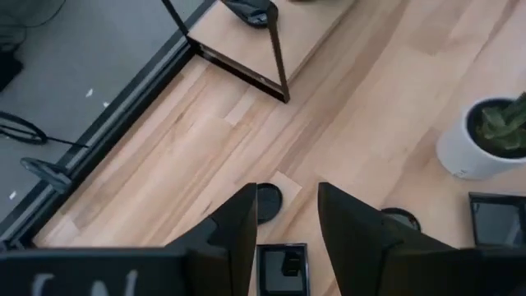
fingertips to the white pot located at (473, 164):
10.8 inches
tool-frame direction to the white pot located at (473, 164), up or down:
down
